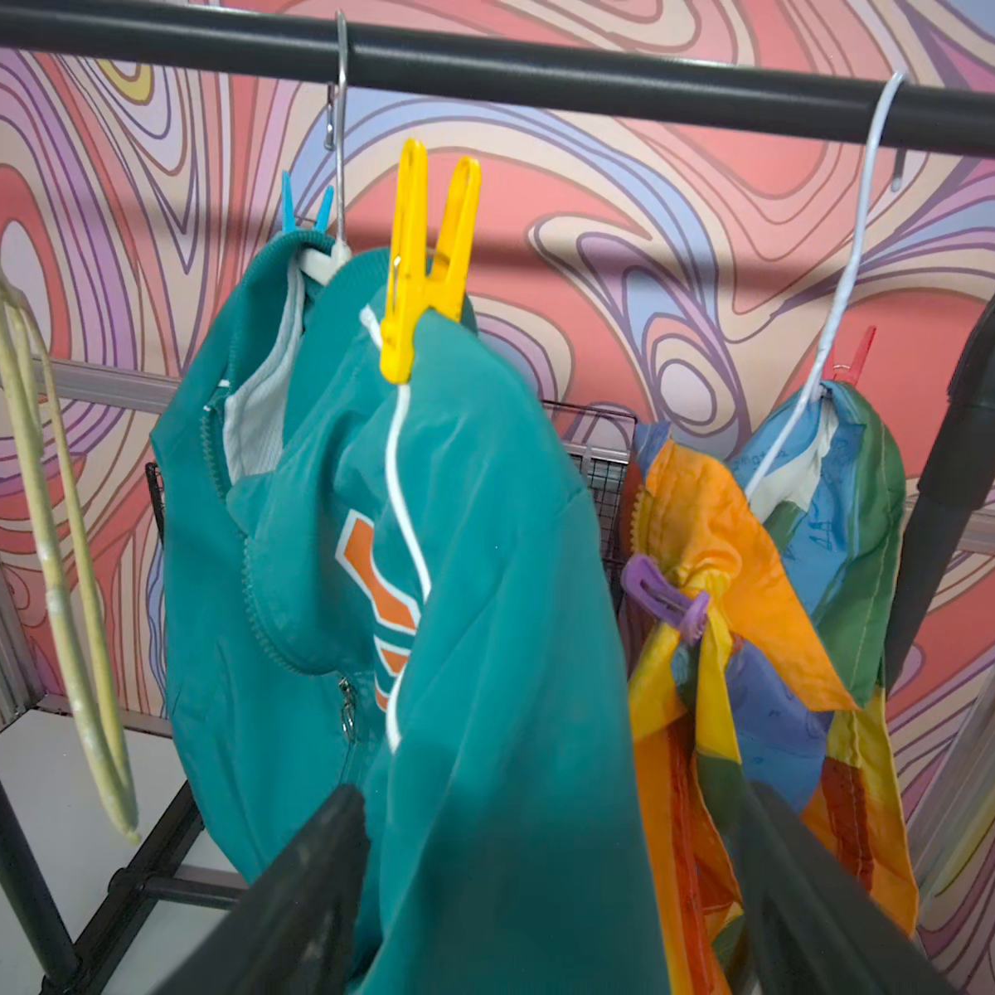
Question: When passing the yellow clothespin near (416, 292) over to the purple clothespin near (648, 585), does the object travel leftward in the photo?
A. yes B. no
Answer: B. no

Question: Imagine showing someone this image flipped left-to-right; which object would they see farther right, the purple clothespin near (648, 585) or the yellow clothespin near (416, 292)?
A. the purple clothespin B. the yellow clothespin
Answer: B. the yellow clothespin

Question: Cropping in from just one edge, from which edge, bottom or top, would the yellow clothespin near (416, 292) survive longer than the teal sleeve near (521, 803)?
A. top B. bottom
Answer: B. bottom

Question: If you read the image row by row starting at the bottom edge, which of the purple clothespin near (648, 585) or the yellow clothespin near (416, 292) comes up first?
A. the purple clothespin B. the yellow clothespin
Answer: A. the purple clothespin

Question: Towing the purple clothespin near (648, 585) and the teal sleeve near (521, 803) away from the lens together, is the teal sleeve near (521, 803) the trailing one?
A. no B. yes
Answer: B. yes

